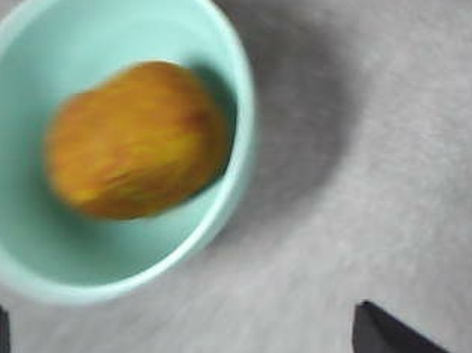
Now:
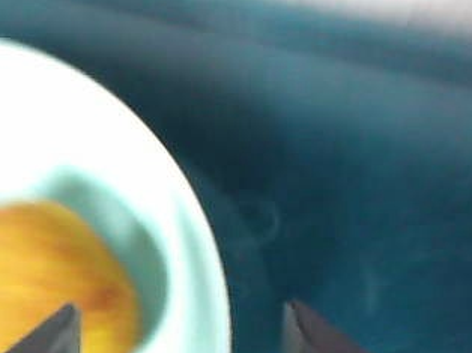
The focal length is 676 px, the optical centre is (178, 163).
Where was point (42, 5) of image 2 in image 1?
out of view
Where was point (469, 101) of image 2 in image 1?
out of view
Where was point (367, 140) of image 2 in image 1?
out of view
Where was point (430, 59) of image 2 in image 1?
out of view
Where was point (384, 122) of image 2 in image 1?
out of view
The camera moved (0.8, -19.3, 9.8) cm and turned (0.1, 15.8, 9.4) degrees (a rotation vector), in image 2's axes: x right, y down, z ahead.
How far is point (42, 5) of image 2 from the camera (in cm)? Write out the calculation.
Same point in image 1: out of view, so can't triangulate
Estimated depth ~ 20.4 cm
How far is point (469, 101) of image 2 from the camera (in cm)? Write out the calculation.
Same point in image 1: out of view, so can't triangulate
Estimated depth ~ 17.8 cm
